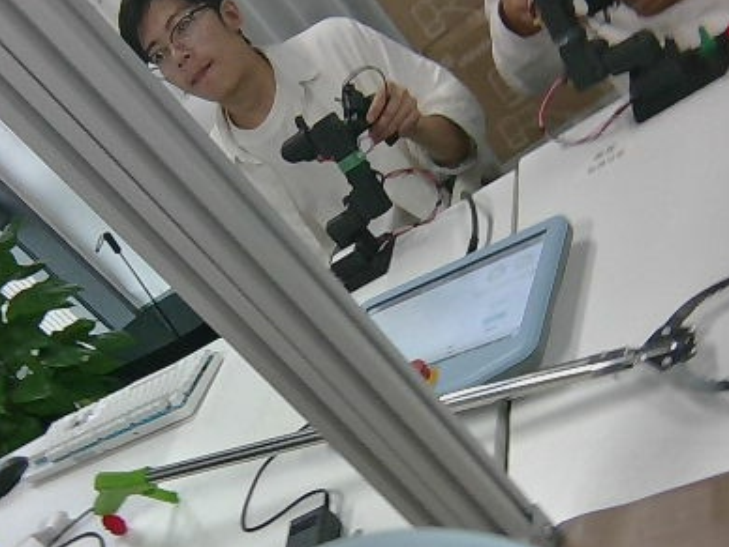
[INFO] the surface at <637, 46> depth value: 101.1 cm
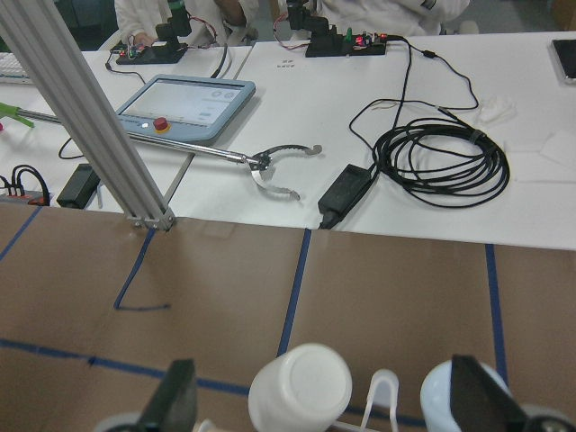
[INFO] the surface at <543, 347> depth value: 44.5 cm
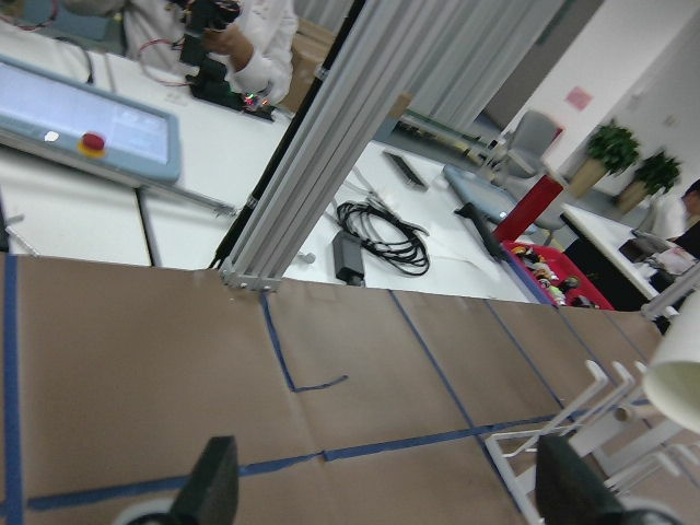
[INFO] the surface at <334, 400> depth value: 54.9 cm
